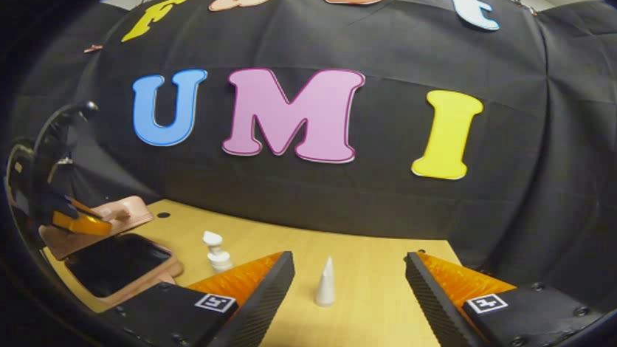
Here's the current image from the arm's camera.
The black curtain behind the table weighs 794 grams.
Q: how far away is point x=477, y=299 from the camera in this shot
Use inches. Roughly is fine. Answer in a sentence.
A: From the viewpoint of this photo, point x=477, y=299 is 2 inches away.
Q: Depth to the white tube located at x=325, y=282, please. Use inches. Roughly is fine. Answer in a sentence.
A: The camera's distance to the white tube located at x=325, y=282 comes out to 14 inches.
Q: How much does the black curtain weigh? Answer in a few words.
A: 794 grams
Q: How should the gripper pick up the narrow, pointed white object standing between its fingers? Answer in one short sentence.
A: Close the fingers gently around its wider lower part so that it doesn't tip over.
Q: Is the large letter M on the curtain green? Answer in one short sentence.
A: No, the letter M is a pinkish purple.
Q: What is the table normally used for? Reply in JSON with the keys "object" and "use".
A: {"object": "table", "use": "holding things on a flat surface"}
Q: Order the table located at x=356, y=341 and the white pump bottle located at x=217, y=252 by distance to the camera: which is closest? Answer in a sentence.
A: Of the table located at x=356, y=341 and the white pump bottle located at x=217, y=252, nearest the camera position is the table.
